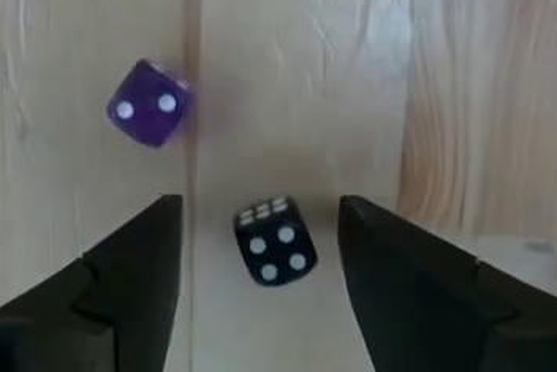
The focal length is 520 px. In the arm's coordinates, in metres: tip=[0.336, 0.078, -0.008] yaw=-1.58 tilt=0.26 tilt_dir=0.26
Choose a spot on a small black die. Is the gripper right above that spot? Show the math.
Small black die: pixel (274, 242)
Where the gripper would land: (263, 214)
Gap right in the picture ≈ 0.002 m
Gap up in the picture ≈ -0.004 m
Picture right, in the arm's axes = (cos(yaw), sin(yaw)) = (cos(-1.58), sin(-1.58)) = (-0.009, -1.000)
Picture up, in the arm's axes = (-sin(yaw), cos(yaw)) = (1.000, -0.009)
Move = gap right × picture right + gap up × picture up = 0.002 × (-0.009, -1.000) + (-0.004) × (1.000, -0.009) = (-0.004, -0.002) m
Goal = tip + move = (0.336, 0.078) + (-0.004, -0.002) = (0.332, 0.076) m
Distance to move = √((-0.004)² + (-0.002)²) = 0.004 m
Lined up (within 0.02 m)? 0.004 < 0.02, so yes
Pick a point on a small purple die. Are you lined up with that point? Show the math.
Small purple die: pixel (149, 105)
Where the gripper would land: (263, 214)
Gap right in the picture ≈ -0.022 m
Gap up in the picture ≈ 0.023 m
Picture right, in the arm's axes = (cos(yaw), sin(yaw)) = (cos(-1.58), sin(-1.58)) = (-0.009, -1.000)
Picture up, in the arm's axes = (-sin(yaw), cos(yaw)) = (1.000, -0.009)
Move = gap right × picture right + gap up × picture up = -0.022 × (-0.009, -1.000) + 0.023 × (1.000, -0.009) = (0.023, 0.022) m
Goal = tip + move = (0.336, 0.078) + (0.023, 0.022) = (0.359, 0.100) m
Distance to move = √(0.023² + 0.022²) = 0.032 m
Lined up (within 0.02 m)? 0.032 ≥ 0.02, so no
